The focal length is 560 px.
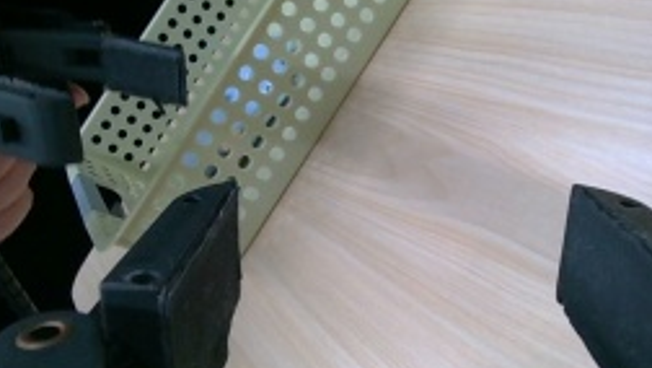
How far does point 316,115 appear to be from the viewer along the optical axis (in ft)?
1.19

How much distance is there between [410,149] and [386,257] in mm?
62

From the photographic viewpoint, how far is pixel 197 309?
77mm

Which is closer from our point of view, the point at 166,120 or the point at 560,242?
the point at 560,242

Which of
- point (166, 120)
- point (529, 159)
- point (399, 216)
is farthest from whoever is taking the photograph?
point (166, 120)

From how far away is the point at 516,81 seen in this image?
0.27m

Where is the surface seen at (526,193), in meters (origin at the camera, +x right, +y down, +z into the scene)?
(0.086, 0.004, 0.238)

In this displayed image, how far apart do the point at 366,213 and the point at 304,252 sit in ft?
0.16

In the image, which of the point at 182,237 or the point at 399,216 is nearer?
the point at 182,237

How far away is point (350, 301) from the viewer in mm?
284

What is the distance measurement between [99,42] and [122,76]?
0.057 feet

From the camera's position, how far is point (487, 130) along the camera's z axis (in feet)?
0.89

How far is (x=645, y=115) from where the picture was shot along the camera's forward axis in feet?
0.70

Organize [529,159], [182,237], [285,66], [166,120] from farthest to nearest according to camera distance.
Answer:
[166,120]
[285,66]
[529,159]
[182,237]

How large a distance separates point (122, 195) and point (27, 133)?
0.917 ft

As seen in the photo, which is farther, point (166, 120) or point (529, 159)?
point (166, 120)

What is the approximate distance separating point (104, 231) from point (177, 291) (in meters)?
0.32

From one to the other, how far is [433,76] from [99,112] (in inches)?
11.84

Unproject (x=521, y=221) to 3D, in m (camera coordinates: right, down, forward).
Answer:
(0.082, 0.016, 0.234)

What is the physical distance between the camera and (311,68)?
0.35 metres

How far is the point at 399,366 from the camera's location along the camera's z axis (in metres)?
0.24

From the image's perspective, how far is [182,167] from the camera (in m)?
0.33

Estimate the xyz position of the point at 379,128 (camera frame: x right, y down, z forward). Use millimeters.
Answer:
(32, -33, 333)
